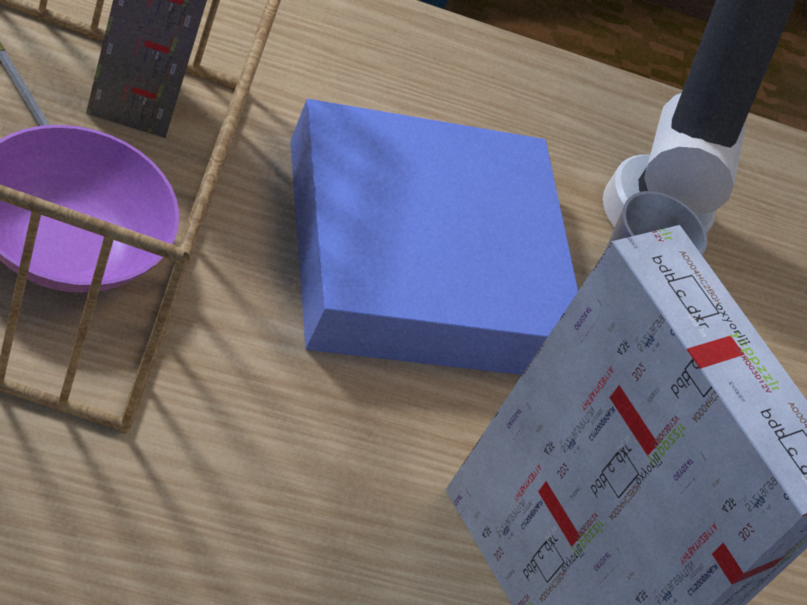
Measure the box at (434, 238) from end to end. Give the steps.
True size ≈ 23.3 cm
Edges: (296, 223), (570, 254)
Apparent size = √((570 - 296)² + (254 - 223)²) = 276 px
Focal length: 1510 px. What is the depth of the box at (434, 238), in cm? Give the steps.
Depth = focal length × true size / apparent size = 1510 × 23.3 / 276 = 127.5 cm
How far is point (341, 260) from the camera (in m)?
1.187
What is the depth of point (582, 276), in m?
1.346
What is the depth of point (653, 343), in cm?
91.8
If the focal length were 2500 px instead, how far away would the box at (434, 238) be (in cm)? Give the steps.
Depth = focal length × true size / apparent size = 2500 × 23.3 / 276 = 211.1 cm
